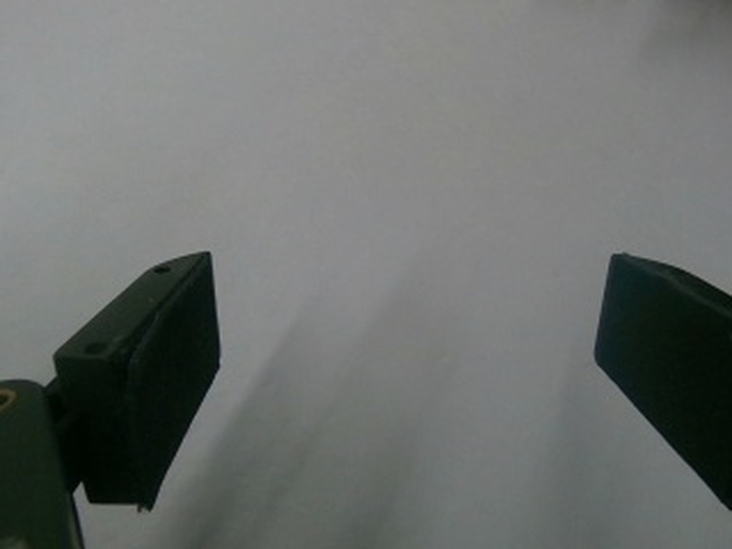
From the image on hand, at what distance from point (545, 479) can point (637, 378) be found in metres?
0.05

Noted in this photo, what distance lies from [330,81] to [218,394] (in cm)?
12.5

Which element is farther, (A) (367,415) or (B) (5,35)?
(B) (5,35)

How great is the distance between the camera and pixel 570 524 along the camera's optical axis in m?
0.13

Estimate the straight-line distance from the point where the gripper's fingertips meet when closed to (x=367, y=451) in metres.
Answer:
0.05

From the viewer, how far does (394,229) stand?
0.16 metres

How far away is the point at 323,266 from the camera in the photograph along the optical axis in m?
0.15

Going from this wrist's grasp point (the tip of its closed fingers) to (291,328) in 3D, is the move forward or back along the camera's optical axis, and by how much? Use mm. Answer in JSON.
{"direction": "forward", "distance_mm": 29}

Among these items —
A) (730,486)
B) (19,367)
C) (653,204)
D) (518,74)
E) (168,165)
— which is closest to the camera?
(730,486)

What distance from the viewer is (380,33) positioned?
209 mm

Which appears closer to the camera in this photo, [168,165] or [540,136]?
[168,165]

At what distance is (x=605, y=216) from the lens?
17.7 centimetres

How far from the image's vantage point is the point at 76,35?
7.22 inches

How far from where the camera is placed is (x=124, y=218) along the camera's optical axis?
15.0 cm

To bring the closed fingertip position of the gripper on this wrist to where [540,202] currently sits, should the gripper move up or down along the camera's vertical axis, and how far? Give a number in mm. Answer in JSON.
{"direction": "up", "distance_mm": 27}

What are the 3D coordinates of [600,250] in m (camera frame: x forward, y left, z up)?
(0.170, -0.080, 0.008)

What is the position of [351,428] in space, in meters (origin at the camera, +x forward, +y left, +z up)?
(0.130, 0.004, -0.040)

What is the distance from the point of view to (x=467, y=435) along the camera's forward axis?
133 millimetres

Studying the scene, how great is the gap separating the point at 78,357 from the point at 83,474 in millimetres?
17

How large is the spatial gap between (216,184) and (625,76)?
181 millimetres

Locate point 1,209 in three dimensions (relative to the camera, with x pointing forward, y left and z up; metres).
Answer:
(0.146, 0.109, 0.020)

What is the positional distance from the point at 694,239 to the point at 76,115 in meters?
0.22

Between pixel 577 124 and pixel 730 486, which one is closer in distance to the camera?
pixel 730 486

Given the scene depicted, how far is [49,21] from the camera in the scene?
0.18m

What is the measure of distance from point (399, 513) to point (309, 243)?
3.15 inches

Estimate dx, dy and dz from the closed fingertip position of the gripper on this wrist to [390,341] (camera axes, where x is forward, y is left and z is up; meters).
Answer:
(0.031, 0.001, -0.017)

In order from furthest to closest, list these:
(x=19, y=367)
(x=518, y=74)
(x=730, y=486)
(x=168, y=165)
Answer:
(x=518, y=74)
(x=168, y=165)
(x=19, y=367)
(x=730, y=486)
